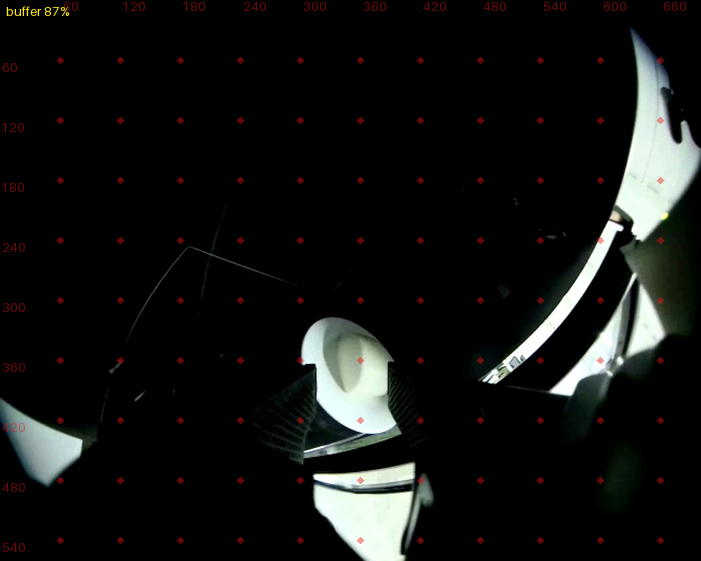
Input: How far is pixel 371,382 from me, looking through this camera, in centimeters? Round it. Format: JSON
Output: {"answer_cm": 16}
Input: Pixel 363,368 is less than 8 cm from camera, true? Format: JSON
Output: {"answer": false}
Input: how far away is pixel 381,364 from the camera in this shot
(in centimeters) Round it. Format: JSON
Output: {"answer_cm": 17}
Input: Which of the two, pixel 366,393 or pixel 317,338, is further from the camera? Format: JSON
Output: {"answer": "pixel 317,338"}
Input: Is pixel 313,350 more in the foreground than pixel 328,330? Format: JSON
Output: {"answer": true}
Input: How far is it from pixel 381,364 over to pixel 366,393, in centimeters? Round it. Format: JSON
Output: {"answer_cm": 4}
